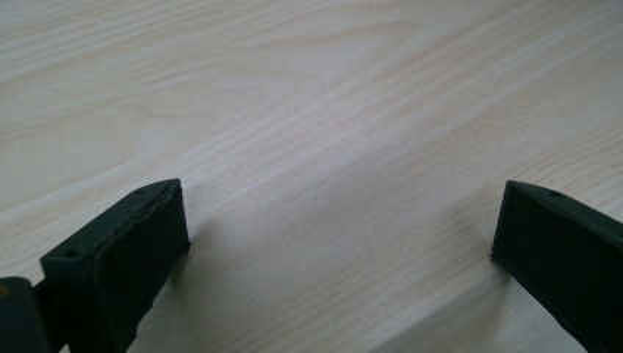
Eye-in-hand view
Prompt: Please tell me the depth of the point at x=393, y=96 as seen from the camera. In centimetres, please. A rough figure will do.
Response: 13

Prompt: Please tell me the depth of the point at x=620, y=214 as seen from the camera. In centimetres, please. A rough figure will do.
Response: 10

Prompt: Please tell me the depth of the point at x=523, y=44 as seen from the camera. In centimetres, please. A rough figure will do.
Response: 14

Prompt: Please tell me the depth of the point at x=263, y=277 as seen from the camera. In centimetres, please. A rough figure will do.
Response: 10

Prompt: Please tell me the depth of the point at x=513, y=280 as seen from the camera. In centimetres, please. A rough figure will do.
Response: 10

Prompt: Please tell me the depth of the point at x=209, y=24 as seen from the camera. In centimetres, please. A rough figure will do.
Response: 14

